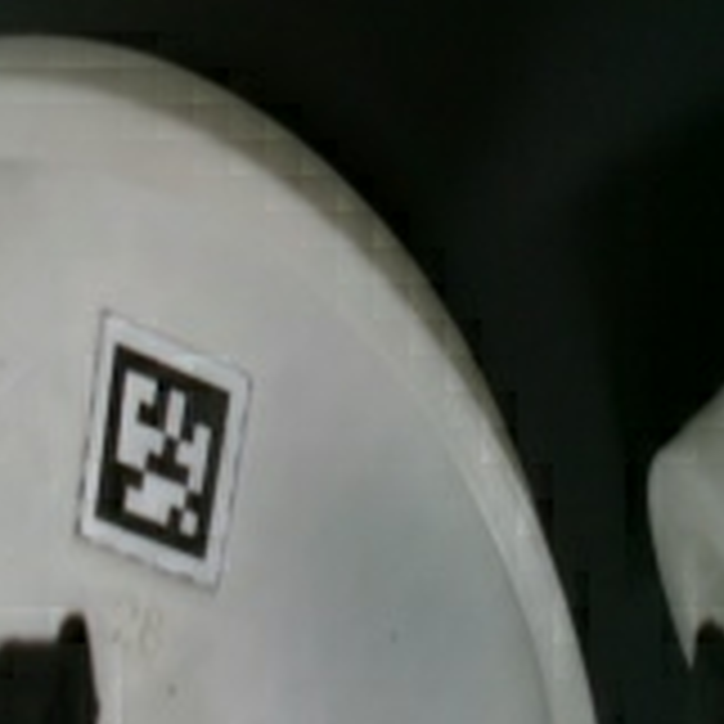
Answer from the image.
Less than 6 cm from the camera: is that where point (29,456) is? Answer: no
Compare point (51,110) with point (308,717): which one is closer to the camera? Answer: point (51,110)
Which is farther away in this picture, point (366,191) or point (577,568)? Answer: point (577,568)
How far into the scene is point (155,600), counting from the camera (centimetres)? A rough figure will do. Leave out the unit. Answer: 13
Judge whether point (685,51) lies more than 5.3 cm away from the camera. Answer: yes
